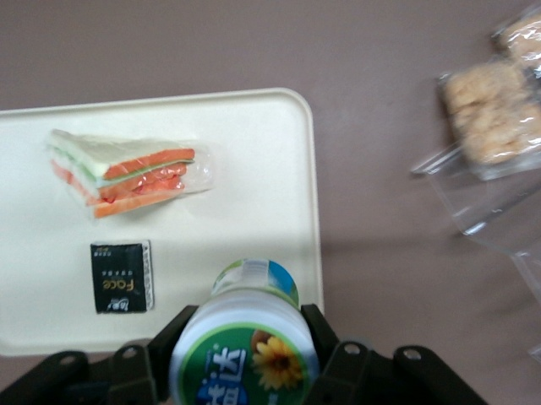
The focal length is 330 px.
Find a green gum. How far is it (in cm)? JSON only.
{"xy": [247, 346], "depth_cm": 11.0}
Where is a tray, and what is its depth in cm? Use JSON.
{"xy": [245, 202], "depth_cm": 34.8}
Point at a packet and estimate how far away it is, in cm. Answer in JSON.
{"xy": [122, 277], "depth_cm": 33.2}
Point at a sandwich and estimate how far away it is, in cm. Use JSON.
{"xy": [127, 171], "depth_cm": 26.7}
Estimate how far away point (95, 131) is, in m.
0.349
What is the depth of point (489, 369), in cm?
34.9
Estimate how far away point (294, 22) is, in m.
0.334
